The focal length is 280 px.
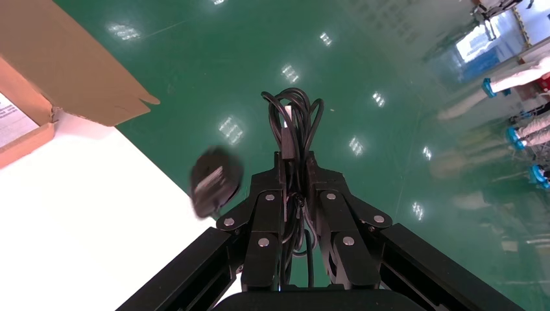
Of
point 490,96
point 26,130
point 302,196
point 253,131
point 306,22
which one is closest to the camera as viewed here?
point 302,196

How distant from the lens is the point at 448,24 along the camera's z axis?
1299 millimetres

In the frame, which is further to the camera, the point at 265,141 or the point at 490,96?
the point at 490,96

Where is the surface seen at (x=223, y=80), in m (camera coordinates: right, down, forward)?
(-0.111, -0.162, 0.587)

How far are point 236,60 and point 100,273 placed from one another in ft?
1.559

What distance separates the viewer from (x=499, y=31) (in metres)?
1.430

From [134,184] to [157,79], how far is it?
19.9cm

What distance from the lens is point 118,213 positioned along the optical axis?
385 mm

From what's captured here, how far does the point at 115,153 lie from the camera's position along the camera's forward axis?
0.412 metres

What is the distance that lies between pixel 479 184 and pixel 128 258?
103.8 cm

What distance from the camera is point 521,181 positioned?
1.084 meters

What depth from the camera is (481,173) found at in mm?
971

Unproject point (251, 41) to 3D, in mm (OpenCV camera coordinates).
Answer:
(-60, -282, 680)

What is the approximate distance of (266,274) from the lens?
0.253ft

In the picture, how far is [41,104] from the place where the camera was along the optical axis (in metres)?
0.377

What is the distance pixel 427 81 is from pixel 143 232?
41.47 inches

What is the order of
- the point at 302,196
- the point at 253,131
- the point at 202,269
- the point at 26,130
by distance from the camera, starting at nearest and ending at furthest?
the point at 202,269
the point at 302,196
the point at 26,130
the point at 253,131

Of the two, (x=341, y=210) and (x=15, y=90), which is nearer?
(x=341, y=210)

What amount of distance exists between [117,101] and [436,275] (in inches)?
19.12

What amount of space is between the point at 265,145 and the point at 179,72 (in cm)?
21.7

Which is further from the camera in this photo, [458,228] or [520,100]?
[520,100]

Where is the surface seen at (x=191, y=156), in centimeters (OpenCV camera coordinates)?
(-14.5, -0.4, 48.2)

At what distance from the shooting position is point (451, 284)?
0.073 metres
